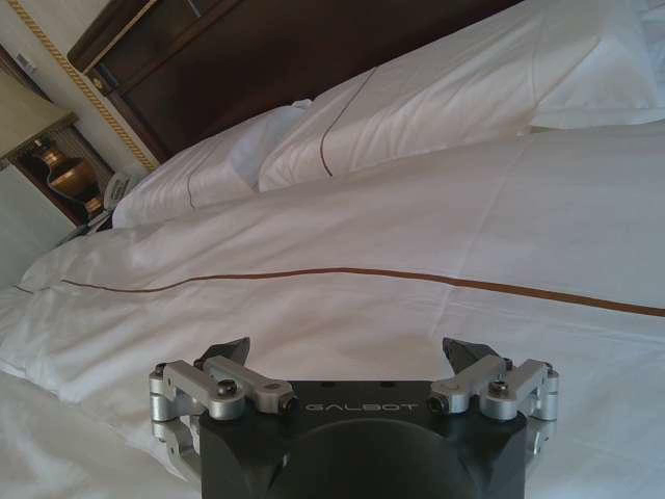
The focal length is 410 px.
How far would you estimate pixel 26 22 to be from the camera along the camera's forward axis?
1652mm

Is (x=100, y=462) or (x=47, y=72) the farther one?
(x=47, y=72)

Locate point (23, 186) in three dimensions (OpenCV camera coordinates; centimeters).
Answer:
(-217.2, -47.3, 287.2)

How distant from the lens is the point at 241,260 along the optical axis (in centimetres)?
43.2

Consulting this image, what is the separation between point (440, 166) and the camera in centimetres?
36.9

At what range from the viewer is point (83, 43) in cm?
148.9

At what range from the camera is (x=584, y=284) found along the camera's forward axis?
21.9 cm

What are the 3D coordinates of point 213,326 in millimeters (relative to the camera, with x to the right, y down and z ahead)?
(-107, 70, 381)

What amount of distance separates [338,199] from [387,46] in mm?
750

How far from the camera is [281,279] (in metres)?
0.36

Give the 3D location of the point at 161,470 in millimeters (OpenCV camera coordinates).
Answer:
(-156, 205, 378)

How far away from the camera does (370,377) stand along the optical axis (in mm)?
236

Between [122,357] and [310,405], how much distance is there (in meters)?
0.44

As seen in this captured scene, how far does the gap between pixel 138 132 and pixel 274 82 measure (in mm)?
794

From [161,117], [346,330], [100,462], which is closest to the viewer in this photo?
[346,330]

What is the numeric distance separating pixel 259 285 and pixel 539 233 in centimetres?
23.5

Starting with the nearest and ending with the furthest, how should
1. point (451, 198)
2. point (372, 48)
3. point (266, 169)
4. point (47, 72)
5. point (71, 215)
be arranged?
1. point (451, 198)
2. point (266, 169)
3. point (372, 48)
4. point (47, 72)
5. point (71, 215)

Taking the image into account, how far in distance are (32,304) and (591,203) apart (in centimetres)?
99.7

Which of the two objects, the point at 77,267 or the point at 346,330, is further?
the point at 77,267

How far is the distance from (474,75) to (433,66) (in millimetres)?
147

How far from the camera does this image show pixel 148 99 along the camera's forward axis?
61.90 inches

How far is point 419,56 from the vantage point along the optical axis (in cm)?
84.3

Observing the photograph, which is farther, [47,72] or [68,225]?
[68,225]
